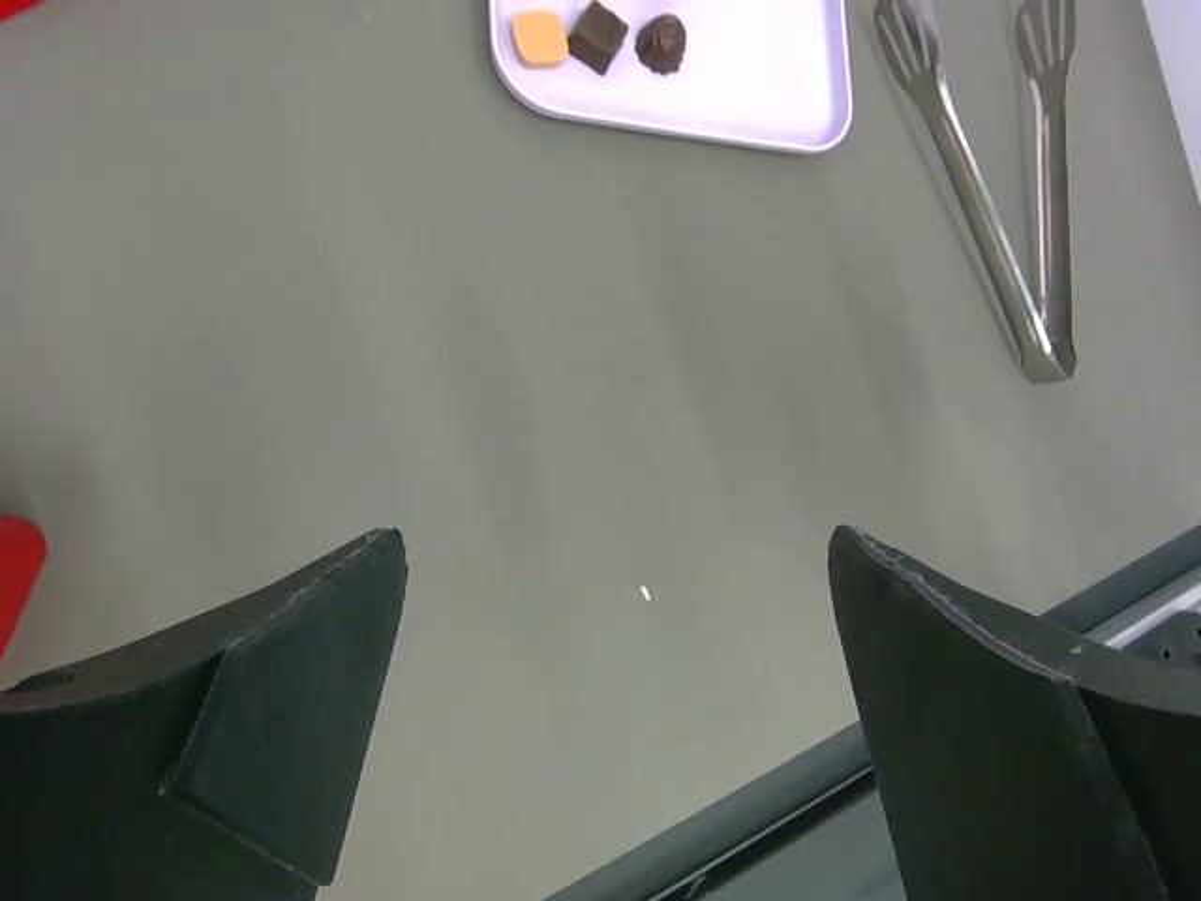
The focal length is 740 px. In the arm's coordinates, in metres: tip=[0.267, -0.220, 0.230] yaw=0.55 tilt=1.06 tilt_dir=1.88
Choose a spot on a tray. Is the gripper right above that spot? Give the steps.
Tray: pixel (764, 76)
Where the gripper would land: (447, 552)
Error right in the image ~ 0.176 m
Error up in the image ~ 0.279 m
Image right, in the arm's axes = (cos(yaw), sin(yaw)) = (cos(0.55), sin(0.55)) = (0.853, 0.523)
Image up, in the arm's axes = (-sin(yaw), cos(yaw)) = (-0.523, 0.853)
Move = error right * image right + error up * image up = 0.176 * (0.853, 0.523) + 0.279 * (-0.523, 0.853) = (0.004, 0.330) m
Goal = tip + move = (0.267, -0.220) + (0.004, 0.330) = (0.271, 0.110) m
Distance to move = sqrt(0.004**2 + 0.330**2) = 0.330 m
Lined up (within 0.02 m)? 0.330 >= 0.02, so no
